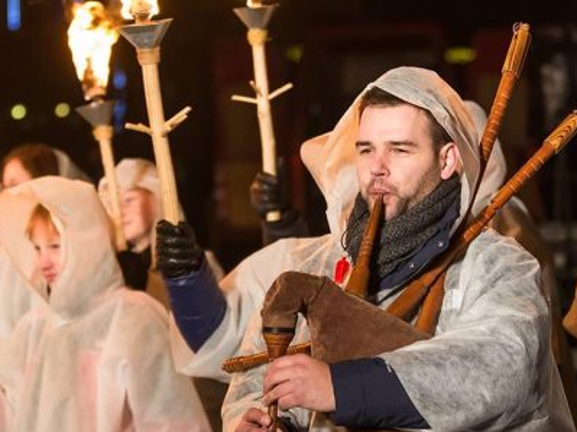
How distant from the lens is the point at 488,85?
19581 millimetres

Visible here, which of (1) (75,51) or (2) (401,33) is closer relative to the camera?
(1) (75,51)

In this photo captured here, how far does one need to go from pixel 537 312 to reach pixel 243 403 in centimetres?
77

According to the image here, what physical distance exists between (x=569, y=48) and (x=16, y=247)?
513 inches

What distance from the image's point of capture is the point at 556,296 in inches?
271

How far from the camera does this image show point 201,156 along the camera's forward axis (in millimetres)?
23321

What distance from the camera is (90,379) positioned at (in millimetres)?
6563

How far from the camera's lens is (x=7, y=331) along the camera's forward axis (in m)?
8.53

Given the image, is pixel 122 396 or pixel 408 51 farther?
pixel 408 51

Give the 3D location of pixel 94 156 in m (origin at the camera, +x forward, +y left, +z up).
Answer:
(22.54, 2.17, 0.66)

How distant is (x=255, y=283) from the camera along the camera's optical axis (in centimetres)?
536

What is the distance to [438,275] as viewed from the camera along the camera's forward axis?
440 cm

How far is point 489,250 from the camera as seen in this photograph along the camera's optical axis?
14.5ft

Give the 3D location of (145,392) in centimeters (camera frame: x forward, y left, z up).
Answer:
(647, 46, -57)

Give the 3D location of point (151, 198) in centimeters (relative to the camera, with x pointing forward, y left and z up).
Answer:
(830, 57, 7)

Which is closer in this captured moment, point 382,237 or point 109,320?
point 382,237

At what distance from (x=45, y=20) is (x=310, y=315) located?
18516 millimetres

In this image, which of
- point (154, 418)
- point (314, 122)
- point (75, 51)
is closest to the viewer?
point (154, 418)

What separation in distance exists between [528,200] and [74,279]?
5366 mm

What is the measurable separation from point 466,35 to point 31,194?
14440 mm

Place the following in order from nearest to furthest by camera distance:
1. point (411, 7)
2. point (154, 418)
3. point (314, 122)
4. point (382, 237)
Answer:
1. point (382, 237)
2. point (154, 418)
3. point (314, 122)
4. point (411, 7)

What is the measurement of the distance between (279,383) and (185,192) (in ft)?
63.1

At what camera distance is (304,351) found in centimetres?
438
